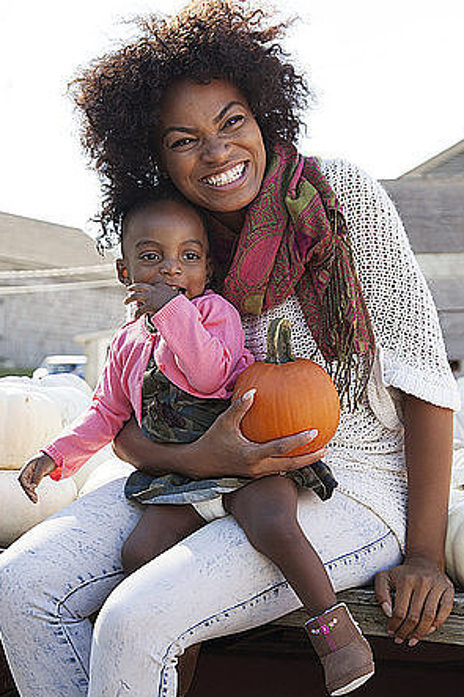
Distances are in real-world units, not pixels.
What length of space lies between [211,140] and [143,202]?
0.69 ft

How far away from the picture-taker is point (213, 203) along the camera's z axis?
2406 mm

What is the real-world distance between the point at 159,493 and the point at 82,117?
1.04m

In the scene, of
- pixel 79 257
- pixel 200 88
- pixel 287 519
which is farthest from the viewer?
pixel 79 257

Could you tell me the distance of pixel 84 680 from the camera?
2.06 m

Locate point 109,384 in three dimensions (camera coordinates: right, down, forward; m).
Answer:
(-0.29, 0.08, 2.46)

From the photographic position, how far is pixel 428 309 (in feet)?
7.57

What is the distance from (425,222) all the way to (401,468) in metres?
3.34

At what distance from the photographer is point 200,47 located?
2.45 meters

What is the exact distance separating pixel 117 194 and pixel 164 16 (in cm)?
44

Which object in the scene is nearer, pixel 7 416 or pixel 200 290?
pixel 200 290

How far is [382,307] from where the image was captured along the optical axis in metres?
2.30

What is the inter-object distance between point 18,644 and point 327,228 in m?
1.06

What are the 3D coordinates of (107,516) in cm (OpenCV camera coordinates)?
(-26, 36, 225)

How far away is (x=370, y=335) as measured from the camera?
7.47 feet

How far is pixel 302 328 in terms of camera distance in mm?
2380

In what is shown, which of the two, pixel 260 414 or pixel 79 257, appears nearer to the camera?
pixel 260 414

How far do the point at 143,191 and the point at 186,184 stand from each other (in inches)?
6.9

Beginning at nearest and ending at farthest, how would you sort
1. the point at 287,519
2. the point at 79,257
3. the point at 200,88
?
the point at 287,519
the point at 200,88
the point at 79,257

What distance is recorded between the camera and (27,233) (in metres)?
22.9

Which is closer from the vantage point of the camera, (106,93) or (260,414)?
(260,414)

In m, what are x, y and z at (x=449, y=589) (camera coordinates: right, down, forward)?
(0.42, 0.47, 2.06)

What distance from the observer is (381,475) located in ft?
7.46
